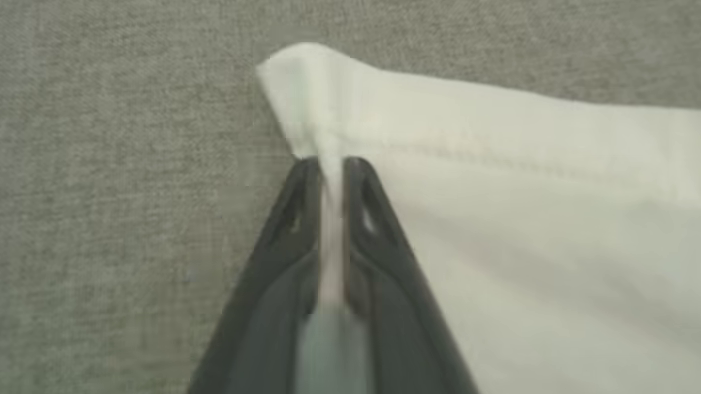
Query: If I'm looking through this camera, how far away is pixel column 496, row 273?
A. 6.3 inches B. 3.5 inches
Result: B
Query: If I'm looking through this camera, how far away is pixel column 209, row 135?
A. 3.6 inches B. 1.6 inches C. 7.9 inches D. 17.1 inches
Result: A
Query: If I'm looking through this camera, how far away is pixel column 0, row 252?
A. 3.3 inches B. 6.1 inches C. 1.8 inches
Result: A
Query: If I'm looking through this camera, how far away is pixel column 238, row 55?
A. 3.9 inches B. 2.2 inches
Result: A
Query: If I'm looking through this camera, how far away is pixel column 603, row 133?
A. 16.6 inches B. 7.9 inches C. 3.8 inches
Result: C
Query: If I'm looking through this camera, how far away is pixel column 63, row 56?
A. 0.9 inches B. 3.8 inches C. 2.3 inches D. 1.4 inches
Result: B
